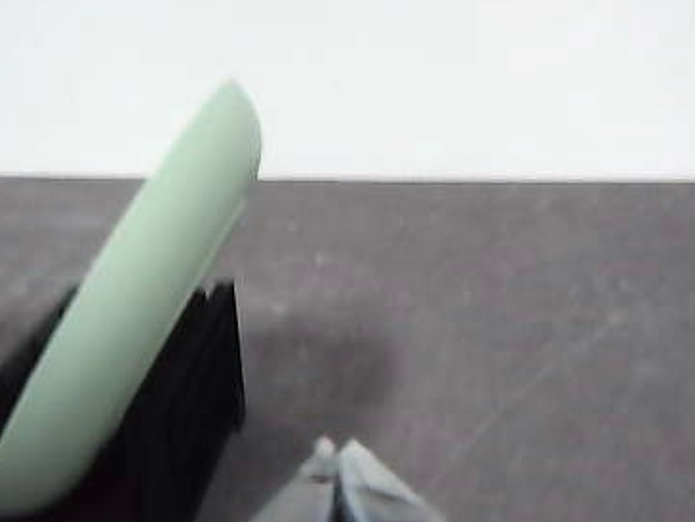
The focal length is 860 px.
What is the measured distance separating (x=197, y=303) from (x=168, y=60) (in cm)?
46.0

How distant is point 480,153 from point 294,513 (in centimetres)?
70.5

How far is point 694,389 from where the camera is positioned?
0.452 m

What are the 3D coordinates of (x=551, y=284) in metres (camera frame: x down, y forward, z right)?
(0.016, 0.576, 0.136)

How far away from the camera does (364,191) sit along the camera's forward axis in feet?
2.519

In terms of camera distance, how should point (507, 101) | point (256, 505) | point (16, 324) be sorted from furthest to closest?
point (507, 101), point (16, 324), point (256, 505)

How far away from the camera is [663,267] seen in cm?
59.7

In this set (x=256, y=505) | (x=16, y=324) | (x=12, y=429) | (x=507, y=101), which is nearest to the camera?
(x=12, y=429)

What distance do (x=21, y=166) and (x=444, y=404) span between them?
1.839ft

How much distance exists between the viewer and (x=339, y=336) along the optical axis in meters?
0.516

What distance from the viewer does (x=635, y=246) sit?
631mm

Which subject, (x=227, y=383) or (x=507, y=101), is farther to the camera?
(x=507, y=101)

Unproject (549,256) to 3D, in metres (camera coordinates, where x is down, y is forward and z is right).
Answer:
(-0.003, 0.620, 0.145)

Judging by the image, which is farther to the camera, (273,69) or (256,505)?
(273,69)

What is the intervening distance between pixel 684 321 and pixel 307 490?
46.3cm

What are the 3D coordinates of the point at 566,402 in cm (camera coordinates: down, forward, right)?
(7.4, 44.3, 11.3)

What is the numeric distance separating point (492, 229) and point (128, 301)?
447mm

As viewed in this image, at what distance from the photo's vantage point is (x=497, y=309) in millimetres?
544

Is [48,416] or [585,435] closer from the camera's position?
[48,416]

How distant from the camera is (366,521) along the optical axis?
0.102m

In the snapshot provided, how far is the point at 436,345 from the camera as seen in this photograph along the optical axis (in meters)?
0.503

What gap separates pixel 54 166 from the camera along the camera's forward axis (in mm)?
832
